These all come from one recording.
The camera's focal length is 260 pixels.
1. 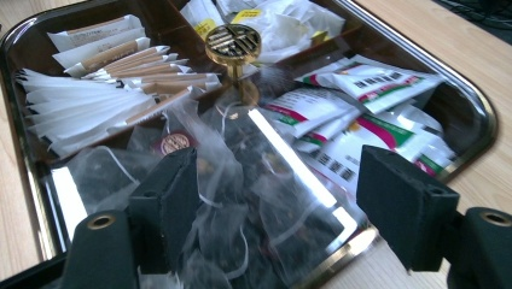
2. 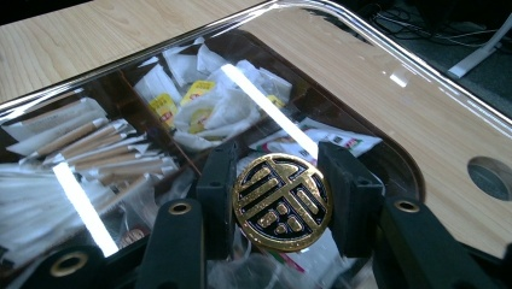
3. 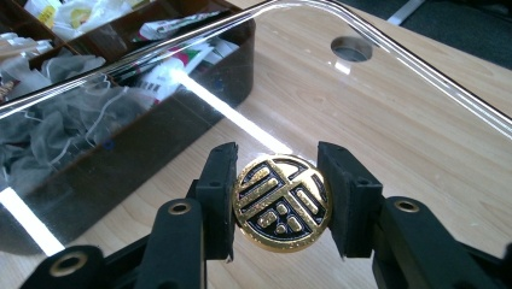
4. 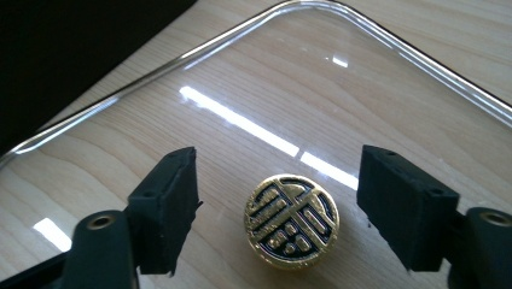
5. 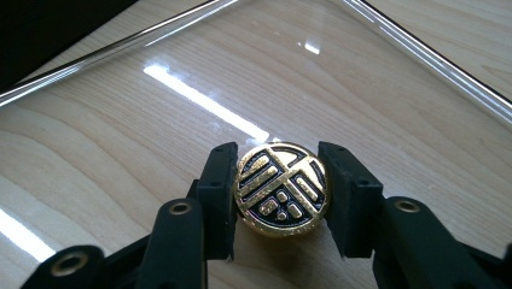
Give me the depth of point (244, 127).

132 millimetres

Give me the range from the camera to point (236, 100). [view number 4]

153 millimetres

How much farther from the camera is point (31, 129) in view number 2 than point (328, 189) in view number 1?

73 millimetres

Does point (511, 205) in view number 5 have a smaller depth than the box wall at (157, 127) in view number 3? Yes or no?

Yes

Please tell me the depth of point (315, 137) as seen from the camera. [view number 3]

238 millimetres

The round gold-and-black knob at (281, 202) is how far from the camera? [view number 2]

86 millimetres

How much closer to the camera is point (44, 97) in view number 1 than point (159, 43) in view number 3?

67 millimetres

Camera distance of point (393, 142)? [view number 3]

236 millimetres

